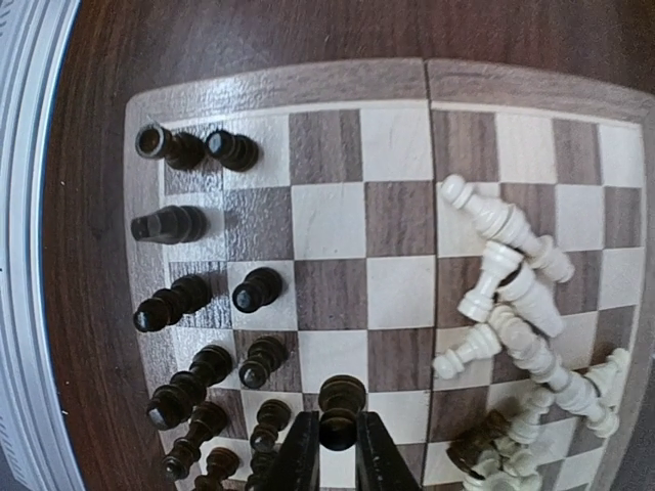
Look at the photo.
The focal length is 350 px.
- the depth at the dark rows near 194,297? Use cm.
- 13.6 centimeters
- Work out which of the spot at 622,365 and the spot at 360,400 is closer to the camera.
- the spot at 360,400
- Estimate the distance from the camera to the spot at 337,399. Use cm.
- 9.8 centimeters
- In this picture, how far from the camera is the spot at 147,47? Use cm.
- 16.3 centimeters
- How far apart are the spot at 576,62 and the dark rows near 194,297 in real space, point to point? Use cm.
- 23.6 centimeters
